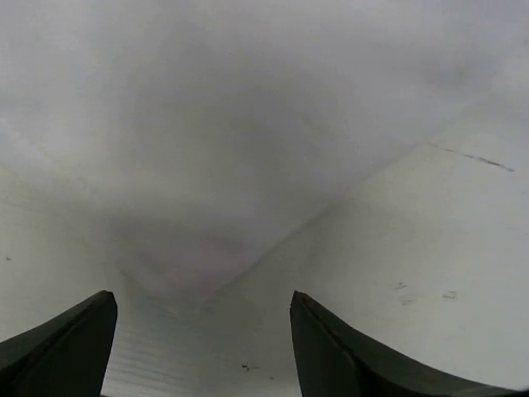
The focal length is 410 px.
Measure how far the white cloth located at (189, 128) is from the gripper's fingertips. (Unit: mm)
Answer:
about 61mm
